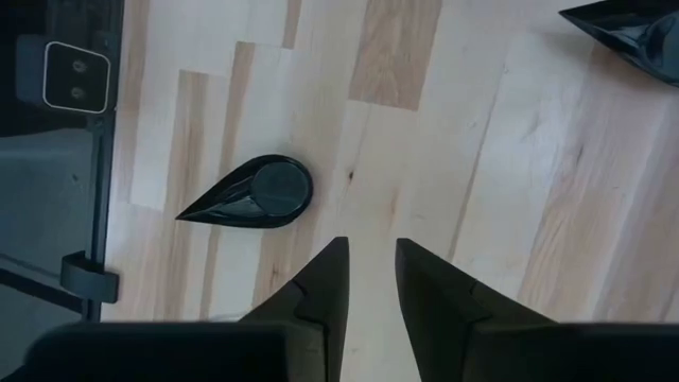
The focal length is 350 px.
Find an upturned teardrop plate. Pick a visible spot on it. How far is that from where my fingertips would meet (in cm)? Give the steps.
Where the fingertips would meet: at (372, 252), depth ≈ 10.9 cm
Upturned teardrop plate: at (249, 195), depth ≈ 23.6 cm
Forward = object depth − fingertip depth = 23.6 − 10.9 = 12.7 cm
Right of the fingertips ≈ -7.2 cm
Down from the fingertips ≈ -1.7 cm
Total distance = √(forward² + right² + down²) = √(12.7² + (-7.2)² + (-1.7)²) = 14.7 cm
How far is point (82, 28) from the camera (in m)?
0.24
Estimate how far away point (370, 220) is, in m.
0.23
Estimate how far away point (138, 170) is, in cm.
27.7
